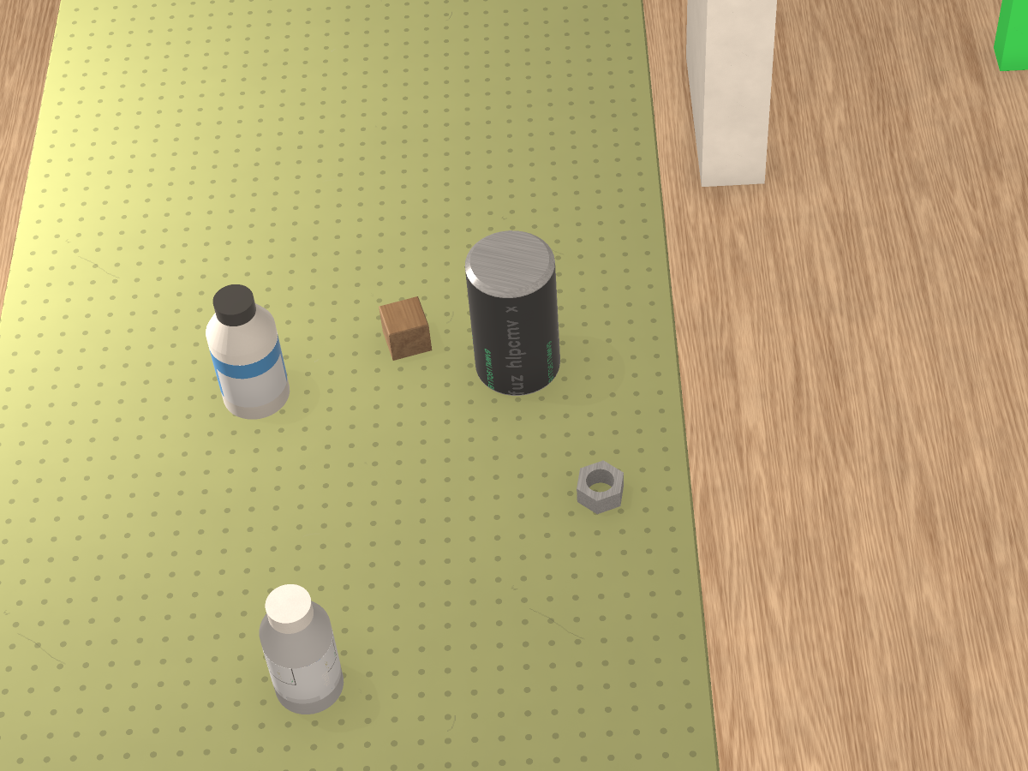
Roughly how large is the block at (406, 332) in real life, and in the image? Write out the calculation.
Actual size ≈ 4.3 cm
Edge pixels: (398, 302), (412, 355)
Size in the image = √((412 − 398)² + (355 − 302)²) = 55 px
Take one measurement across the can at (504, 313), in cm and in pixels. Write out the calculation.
Actual size ≈ 6.5 cm
Edge pixels: (470, 317), (557, 309)
Size in the image = √((557 − 470)² + (317 − 309)²) = 87 px
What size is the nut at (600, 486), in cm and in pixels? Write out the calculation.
Actual size ≈ 3.8 cm
Edge pixels: (600, 462), (600, 512)
Size in the image = 512 − 462 = 50 px
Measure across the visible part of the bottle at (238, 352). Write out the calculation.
Actual size ≈ 5.1 cm
Edge pixels: (212, 359), (279, 343)
Size in the image = √((279 − 212)² + (359 − 343)²) = 69 px
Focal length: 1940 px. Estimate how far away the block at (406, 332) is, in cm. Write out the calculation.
Distance from the camera = focal length × actual size ÷ size in the image = 1940 × 4.3 ÷ 55 = 151.7 cm
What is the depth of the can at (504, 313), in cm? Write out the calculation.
Distance from the camera = focal length × actual size ÷ size in the image = 1940 × 6.5 ÷ 87 = 144.9 cm
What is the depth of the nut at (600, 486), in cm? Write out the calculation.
Distance from the camera = focal length × actual size ÷ size in the image = 1940 × 3.8 ÷ 50 = 147.4 cm
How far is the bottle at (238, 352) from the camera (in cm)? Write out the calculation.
Distance from the camera = focal length × actual size ÷ size in the image = 1940 × 5.1 ÷ 69 = 143.4 cm
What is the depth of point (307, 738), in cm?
131.6
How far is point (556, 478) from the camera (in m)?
1.442
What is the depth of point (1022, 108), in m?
2.662
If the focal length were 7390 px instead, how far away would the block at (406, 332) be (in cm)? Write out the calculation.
Distance from the camera = focal length × actual size ÷ size in the image = 7390 × 4.3 ÷ 55 = 577.8 cm
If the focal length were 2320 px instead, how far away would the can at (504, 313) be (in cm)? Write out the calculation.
Distance from the camera = focal length × actual size ÷ size in the image = 2320 × 6.5 ÷ 87 = 173.3 cm
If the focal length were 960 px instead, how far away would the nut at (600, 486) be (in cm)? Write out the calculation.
Distance from the camera = focal length × actual size ÷ size in the image = 960 × 3.8 ÷ 50 = 73.0 cm
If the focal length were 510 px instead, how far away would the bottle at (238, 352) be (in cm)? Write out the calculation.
Distance from the camera = focal length × actual size ÷ size in the image = 510 × 5.1 ÷ 69 = 37.7 cm
